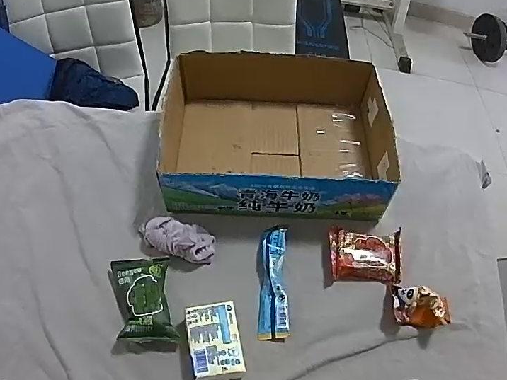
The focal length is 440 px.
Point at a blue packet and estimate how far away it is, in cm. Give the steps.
Pixel: (275, 301)
Endpoints: (274, 227), (274, 339)
Apparent span = 339 - 227 = 112 px
True span: about 15.5 cm
Depth = focal length * true span / apparent span = 440 * 15.5 / 112 = 60.9 cm
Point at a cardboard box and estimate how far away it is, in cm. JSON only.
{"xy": [267, 134], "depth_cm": 70.1}
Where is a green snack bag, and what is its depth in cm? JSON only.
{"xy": [137, 281], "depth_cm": 56.7}
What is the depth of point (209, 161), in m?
0.68
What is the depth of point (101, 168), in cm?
68.5
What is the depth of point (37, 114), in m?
0.75
